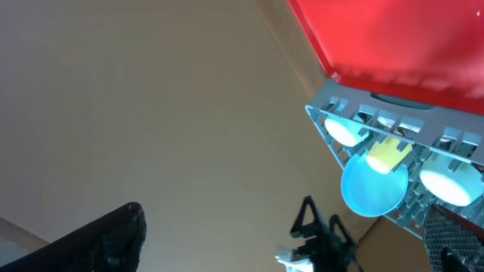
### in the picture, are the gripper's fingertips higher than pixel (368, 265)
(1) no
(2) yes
2

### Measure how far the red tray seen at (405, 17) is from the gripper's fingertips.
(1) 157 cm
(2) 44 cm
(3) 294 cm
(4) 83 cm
2

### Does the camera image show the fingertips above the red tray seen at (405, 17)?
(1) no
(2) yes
1

